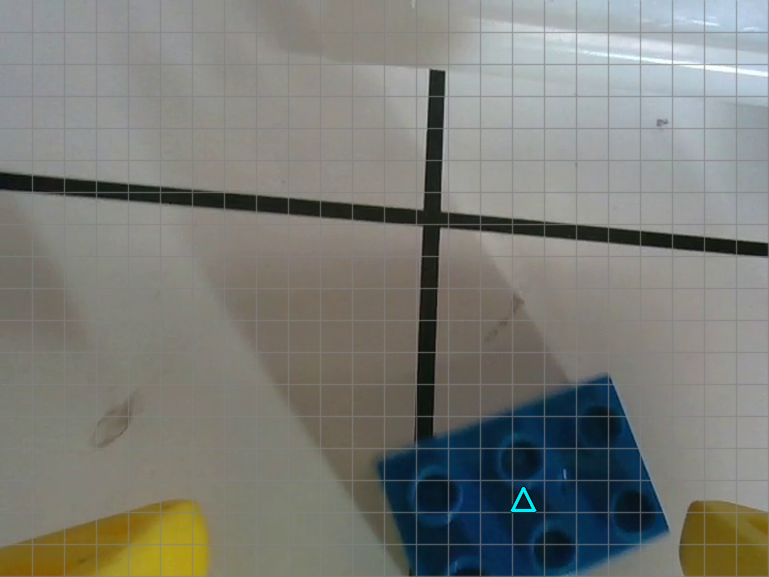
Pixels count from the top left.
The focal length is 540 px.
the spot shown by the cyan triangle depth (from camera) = 9 centimetres.
